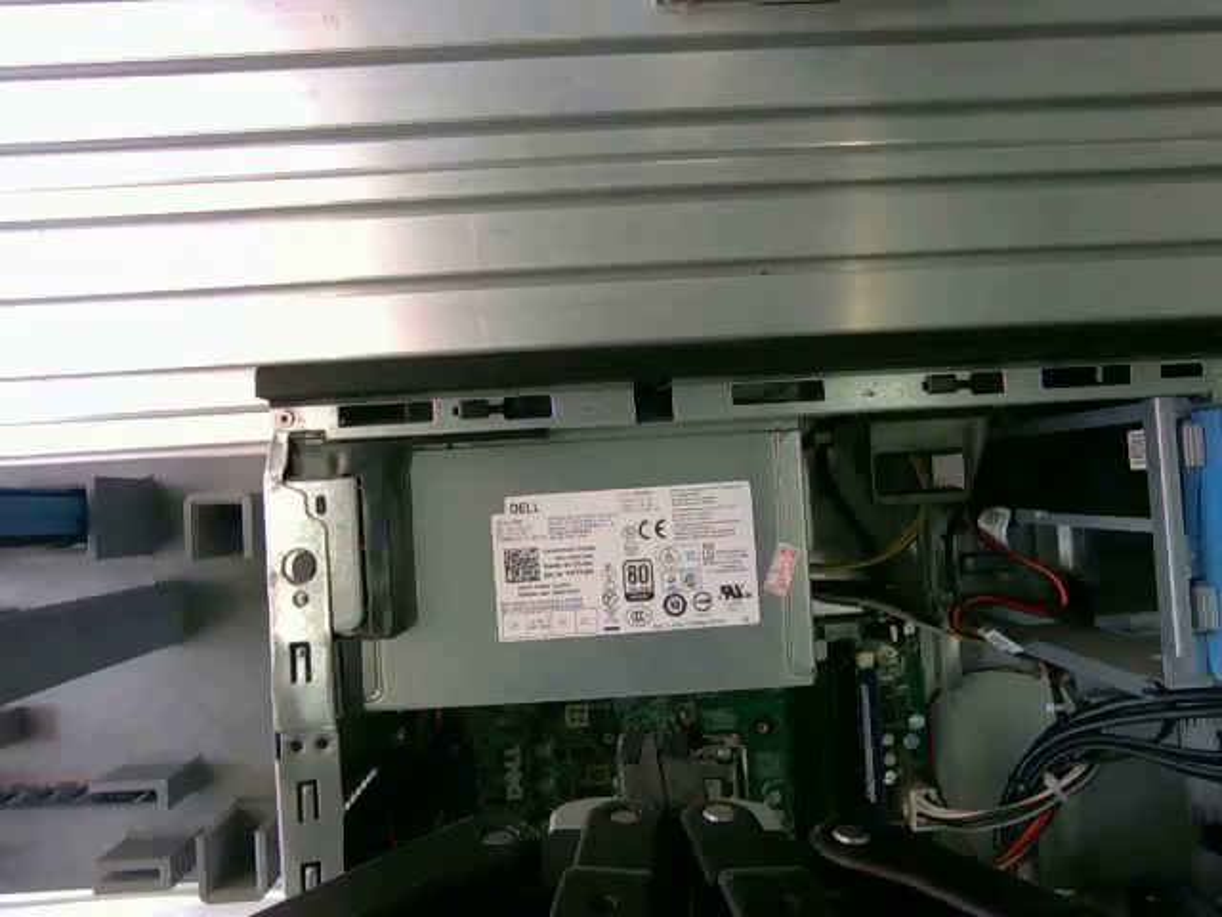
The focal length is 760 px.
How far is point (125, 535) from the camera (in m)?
0.349
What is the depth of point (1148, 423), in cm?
22.6
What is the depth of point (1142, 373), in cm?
22.0
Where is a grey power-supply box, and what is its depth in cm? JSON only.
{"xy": [587, 564], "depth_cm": 22.3}
